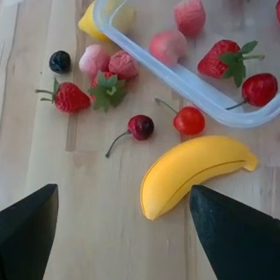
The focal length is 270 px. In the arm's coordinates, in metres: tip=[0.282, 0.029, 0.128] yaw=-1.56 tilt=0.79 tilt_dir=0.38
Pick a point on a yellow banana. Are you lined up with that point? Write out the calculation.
Yellow banana: at (197, 172)
Spot straight below the gripper: (167, 223)
Gap right in the picture ≈ 0.029 m
Gap up in the picture ≈ 0.033 m
Picture right, in the arm's axes = (cos(yaw), sin(yaw)) = (cos(-1.56), sin(-1.56)) = (0.011, -1.000)
Picture up, in the arm's axes = (-sin(yaw), cos(yaw)) = (1.000, 0.011)
Move = gap right * picture right + gap up * picture up = 0.029 * (0.011, -1.000) + 0.033 * (1.000, 0.011) = (0.033, -0.029) m
New position = tip + move = (0.282, 0.029) + (0.033, -0.029) = (0.315, 0.000) m
Distance to move = sqrt(0.033^2 + (-0.029)^2) = 0.044 m
Lined up (within 0.02 m)? 0.044 >= 0.02, so no
